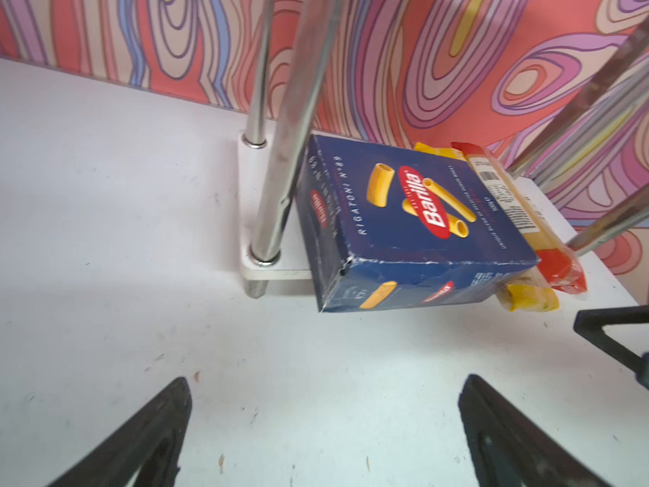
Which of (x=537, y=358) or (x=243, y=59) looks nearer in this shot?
(x=537, y=358)

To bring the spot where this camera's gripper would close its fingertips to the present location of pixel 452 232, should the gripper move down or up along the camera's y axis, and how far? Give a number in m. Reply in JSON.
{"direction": "up", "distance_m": 0.058}

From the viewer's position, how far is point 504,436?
0.074 metres

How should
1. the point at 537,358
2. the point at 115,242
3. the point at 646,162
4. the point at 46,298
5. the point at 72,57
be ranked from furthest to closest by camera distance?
the point at 646,162
the point at 72,57
the point at 537,358
the point at 115,242
the point at 46,298

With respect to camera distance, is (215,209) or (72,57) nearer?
(215,209)

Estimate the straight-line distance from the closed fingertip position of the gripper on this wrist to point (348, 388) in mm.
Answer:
196

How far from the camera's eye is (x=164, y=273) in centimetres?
27.6

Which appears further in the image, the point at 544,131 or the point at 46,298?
the point at 544,131

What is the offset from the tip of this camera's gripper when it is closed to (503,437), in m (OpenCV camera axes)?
(0.049, -0.001, -0.021)

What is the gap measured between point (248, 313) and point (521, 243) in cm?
27.2

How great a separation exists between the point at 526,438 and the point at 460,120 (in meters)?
0.682

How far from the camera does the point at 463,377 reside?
1.053ft

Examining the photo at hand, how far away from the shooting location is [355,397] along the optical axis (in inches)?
10.56

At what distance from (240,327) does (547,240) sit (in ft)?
1.316

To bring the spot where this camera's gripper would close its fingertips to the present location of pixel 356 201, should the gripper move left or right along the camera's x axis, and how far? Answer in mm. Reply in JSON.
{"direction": "right", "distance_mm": 27}

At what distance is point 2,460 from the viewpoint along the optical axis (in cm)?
17.6

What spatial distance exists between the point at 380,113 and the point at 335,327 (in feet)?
1.474

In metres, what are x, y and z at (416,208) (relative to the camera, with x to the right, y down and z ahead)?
(0.082, -0.029, 0.243)

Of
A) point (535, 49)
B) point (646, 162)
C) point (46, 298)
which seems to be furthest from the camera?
point (646, 162)

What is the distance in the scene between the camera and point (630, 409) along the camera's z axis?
0.377 metres

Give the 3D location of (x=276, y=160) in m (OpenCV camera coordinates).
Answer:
(-0.031, -0.049, 0.171)

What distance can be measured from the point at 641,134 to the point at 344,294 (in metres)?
0.833

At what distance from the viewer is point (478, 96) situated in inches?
23.00

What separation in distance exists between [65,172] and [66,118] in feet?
0.326

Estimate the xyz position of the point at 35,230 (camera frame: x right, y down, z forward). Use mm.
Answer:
(-276, -11, 259)

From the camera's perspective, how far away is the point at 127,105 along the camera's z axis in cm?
39.8

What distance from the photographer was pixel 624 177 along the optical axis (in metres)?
0.628
